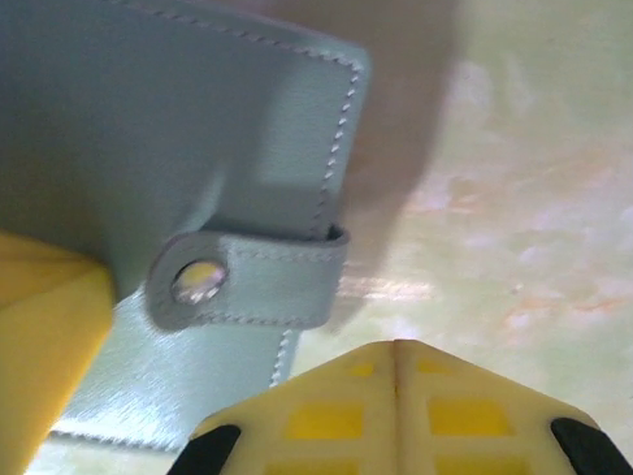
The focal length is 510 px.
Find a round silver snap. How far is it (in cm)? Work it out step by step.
Position in the image: (198, 281)
Endpoints: (184, 304), (210, 262)
Size in the image = sqrt((210 - 184)**2 + (304 - 262)**2) = 49 px
Physical size ~ 1.1 cm
Depth = focal length * physical size / size in the image = 510 * 1.1 / 49 = 11.4 cm
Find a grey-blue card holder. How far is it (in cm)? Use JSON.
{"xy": [155, 132], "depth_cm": 10.0}
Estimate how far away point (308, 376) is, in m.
0.077
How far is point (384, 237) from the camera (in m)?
0.129
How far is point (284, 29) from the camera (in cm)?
9.8
